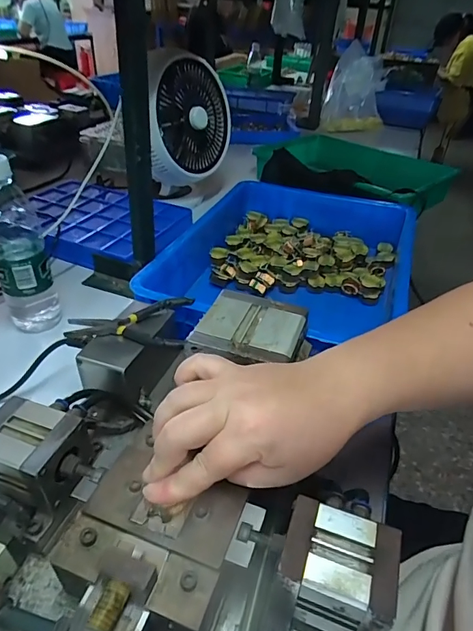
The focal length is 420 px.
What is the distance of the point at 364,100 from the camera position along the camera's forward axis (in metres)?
1.475

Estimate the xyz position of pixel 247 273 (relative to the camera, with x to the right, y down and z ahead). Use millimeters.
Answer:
(18, -64, 648)

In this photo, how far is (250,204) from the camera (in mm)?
817

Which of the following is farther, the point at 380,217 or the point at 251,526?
the point at 380,217

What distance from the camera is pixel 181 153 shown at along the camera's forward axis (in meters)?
0.826

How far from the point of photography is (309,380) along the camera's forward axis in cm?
28.7

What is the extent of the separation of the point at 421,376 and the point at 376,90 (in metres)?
1.487

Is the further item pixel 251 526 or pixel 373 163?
pixel 373 163

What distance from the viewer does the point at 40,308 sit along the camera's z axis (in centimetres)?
59.9

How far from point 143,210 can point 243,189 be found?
0.904ft

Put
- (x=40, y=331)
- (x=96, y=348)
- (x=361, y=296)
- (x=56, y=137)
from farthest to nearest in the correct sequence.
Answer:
(x=56, y=137) → (x=361, y=296) → (x=40, y=331) → (x=96, y=348)

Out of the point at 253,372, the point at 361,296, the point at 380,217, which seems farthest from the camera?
the point at 380,217

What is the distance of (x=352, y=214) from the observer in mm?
759

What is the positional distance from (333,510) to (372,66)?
60.46 inches

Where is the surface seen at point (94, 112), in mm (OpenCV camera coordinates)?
(-410, -584, 1218)

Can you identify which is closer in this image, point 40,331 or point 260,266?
point 40,331

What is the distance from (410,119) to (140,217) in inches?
53.28

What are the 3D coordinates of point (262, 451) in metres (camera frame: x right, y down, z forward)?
(0.015, 0.082, 0.253)

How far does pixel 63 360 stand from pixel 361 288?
0.429 m

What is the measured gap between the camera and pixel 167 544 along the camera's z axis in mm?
266

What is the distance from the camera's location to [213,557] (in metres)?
0.261

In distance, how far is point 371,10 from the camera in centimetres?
233.0

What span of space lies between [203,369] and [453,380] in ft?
0.598
